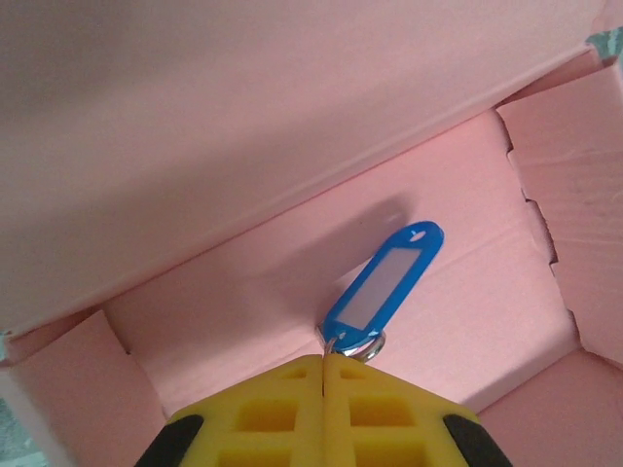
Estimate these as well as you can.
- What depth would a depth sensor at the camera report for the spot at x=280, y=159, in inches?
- 2.9 in
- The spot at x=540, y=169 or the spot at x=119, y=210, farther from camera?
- the spot at x=540, y=169
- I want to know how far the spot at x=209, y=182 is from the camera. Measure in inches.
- 2.8 in
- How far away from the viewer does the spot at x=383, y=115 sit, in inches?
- 3.1 in
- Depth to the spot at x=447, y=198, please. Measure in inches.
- 5.2 in
